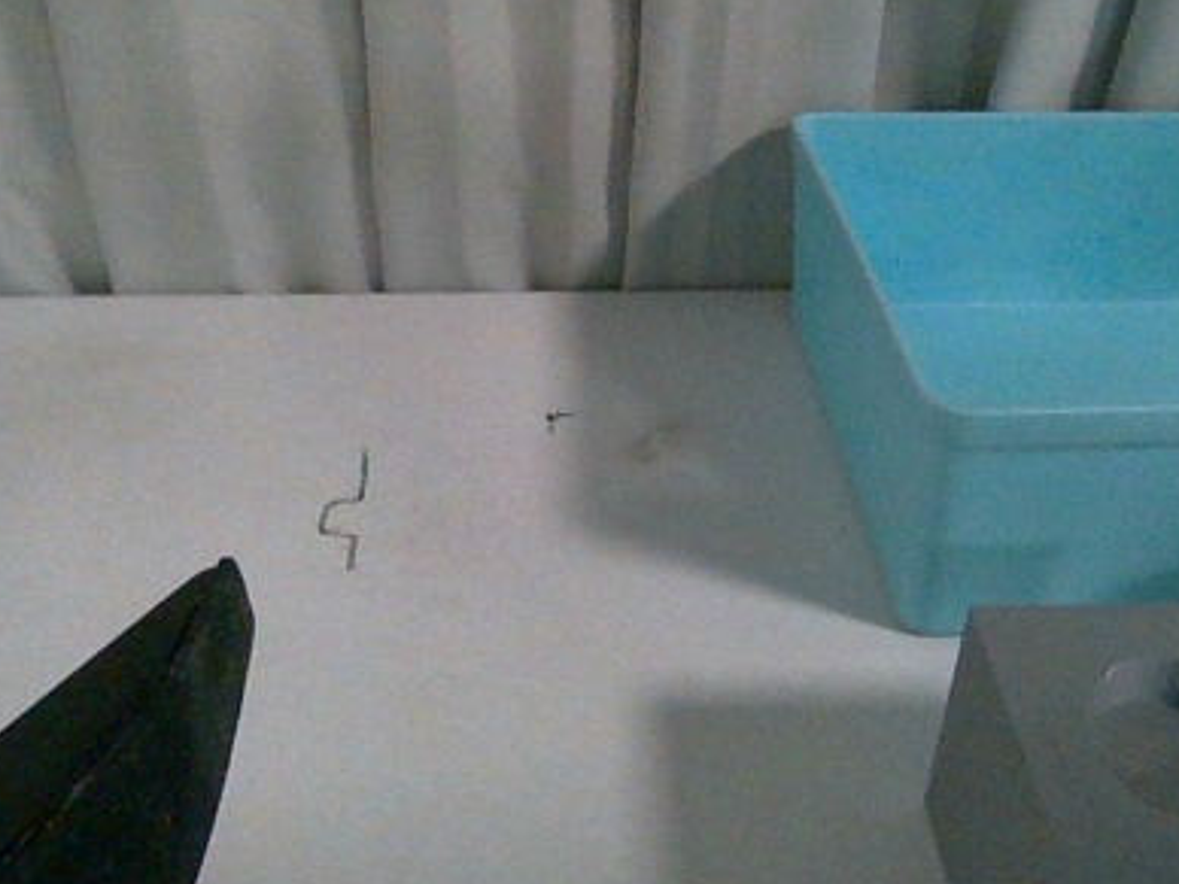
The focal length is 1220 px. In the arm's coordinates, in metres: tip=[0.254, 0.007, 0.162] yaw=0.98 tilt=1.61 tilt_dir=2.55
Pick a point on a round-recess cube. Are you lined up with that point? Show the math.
Round-recess cube: at (1128, 852)
Spot straight below the gripper: below the picture
Gap right in the picture ≈ 0.107 m
Gap up in the picture ≈ 0.093 m
Picture right, in the arm's axes = (cos(yaw), sin(yaw)) = (cos(0.98), sin(0.98)) = (0.557, 0.830)
Picture up, in the arm's axes = (-sin(yaw), cos(yaw)) = (-0.830, 0.557)
Move = gap right · picture right + gap up · picture up = 0.107 · (0.557, 0.830) + 0.093 · (-0.830, 0.557) = (-0.018, 0.141) m
Target = tip + move = (0.254, 0.007) + (-0.018, 0.141) = (0.236, 0.148) m
Distance to move = √((-0.018)² + 0.141²) = 0.142 m
Lined up (within 0.02 m)? 0.142 ≥ 0.02, so no
